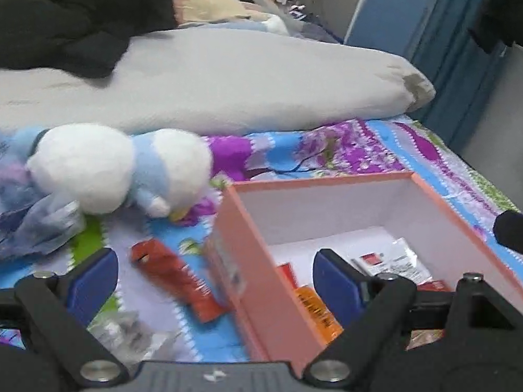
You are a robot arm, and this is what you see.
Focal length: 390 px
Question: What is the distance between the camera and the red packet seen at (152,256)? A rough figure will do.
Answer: around 43cm

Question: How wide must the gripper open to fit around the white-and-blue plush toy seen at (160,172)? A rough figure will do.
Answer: around 10cm

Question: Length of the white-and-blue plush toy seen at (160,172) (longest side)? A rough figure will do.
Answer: around 23cm

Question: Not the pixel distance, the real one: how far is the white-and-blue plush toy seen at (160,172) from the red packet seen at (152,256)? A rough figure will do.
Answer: around 11cm

